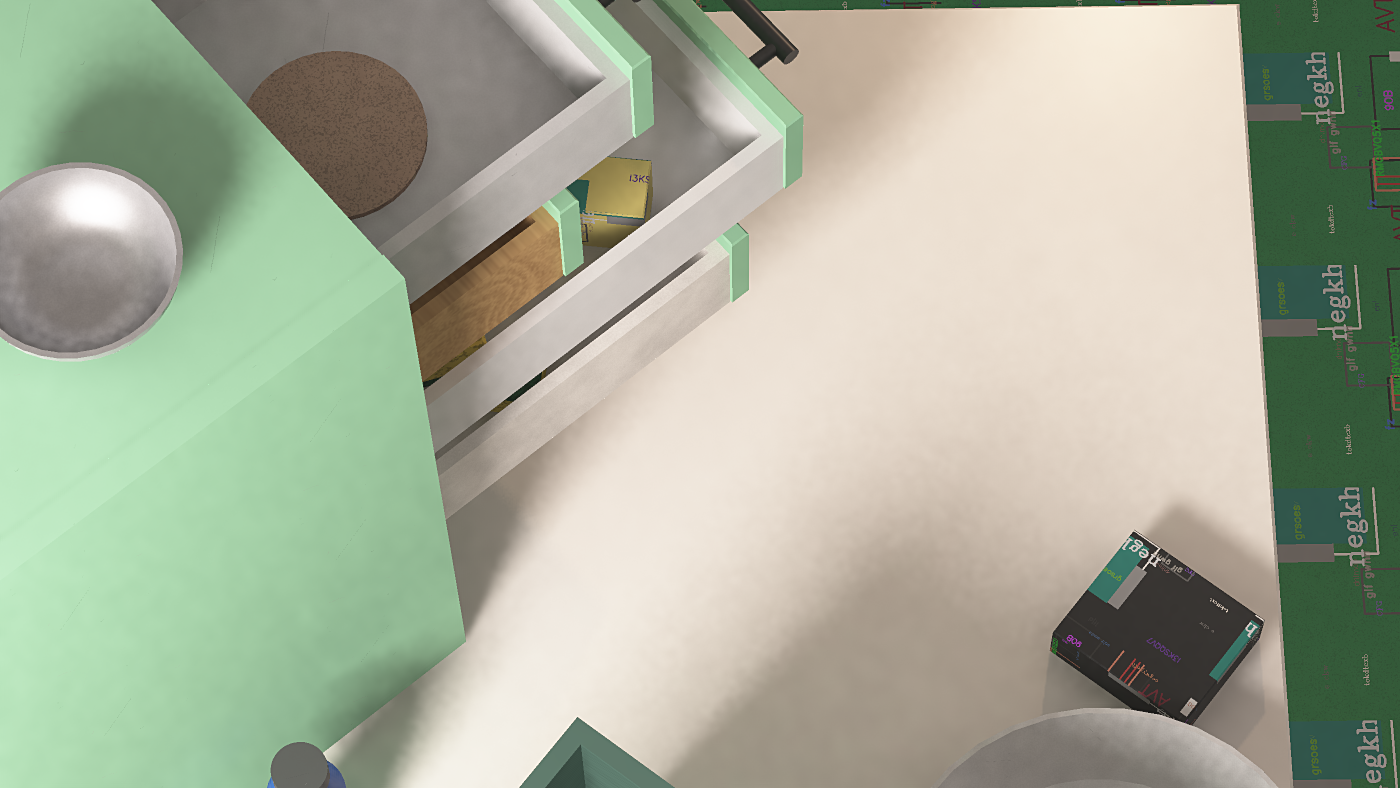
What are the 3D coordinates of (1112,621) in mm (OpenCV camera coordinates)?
(229, 126, 2432)

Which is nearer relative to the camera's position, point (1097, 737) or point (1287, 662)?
point (1097, 737)

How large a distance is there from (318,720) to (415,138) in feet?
1.281

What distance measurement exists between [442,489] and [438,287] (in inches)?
6.02

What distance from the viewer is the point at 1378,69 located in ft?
11.596

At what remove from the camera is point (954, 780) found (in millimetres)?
2385

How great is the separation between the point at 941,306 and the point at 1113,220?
0.116m

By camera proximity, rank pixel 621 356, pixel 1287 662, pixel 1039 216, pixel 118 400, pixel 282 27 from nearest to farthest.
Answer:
pixel 118 400
pixel 282 27
pixel 621 356
pixel 1039 216
pixel 1287 662

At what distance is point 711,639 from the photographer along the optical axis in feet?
8.079

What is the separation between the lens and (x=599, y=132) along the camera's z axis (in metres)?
2.133

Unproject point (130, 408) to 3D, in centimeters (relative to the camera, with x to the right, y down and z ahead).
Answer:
(-26.1, 0.7, 200.9)

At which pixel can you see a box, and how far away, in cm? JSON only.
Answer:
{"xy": [1156, 633], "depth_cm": 242.8}

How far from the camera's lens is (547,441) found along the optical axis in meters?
2.396

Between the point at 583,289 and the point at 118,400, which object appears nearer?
the point at 118,400

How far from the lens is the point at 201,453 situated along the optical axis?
2023mm

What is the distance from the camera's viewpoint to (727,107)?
2320mm

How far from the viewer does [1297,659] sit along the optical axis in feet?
10.919

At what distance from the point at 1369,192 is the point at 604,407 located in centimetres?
114.4
